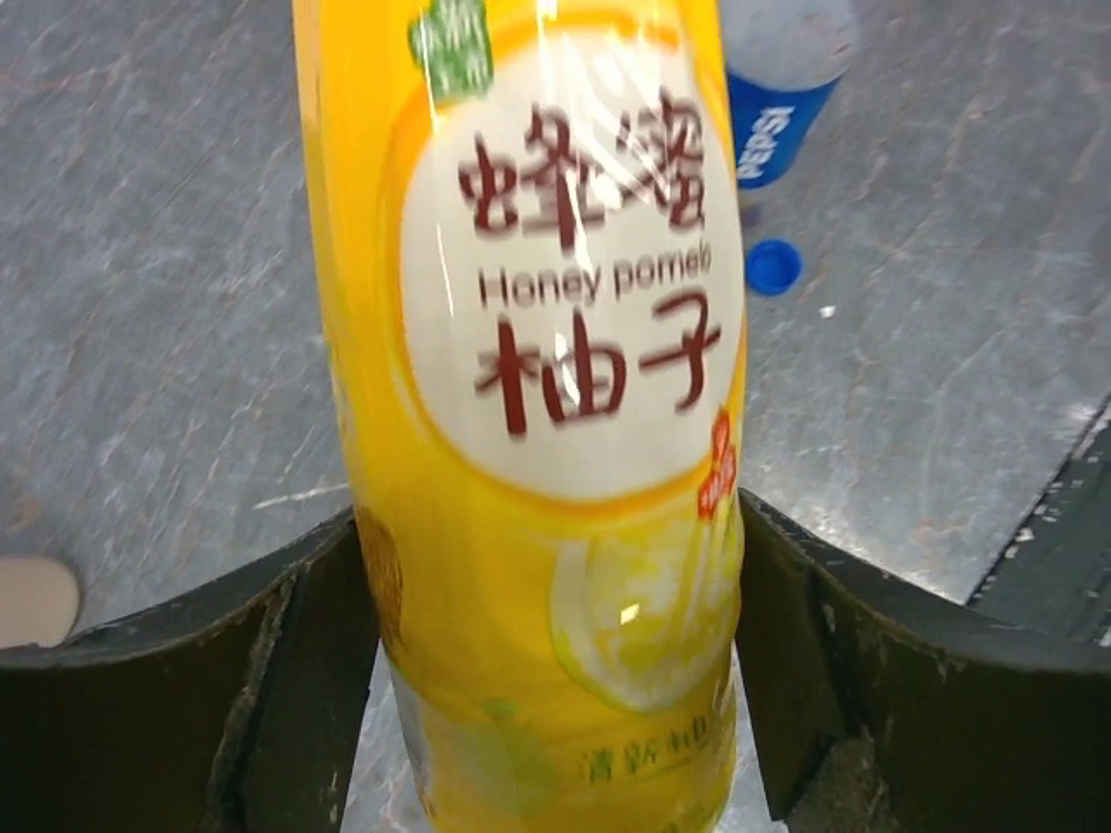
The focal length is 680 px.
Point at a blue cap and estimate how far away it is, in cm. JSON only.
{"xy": [773, 264], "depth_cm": 39.0}
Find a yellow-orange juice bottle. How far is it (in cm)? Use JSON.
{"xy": [526, 226], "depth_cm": 8.4}
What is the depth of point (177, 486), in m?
0.38
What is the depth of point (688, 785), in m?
0.12
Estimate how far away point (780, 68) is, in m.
0.25
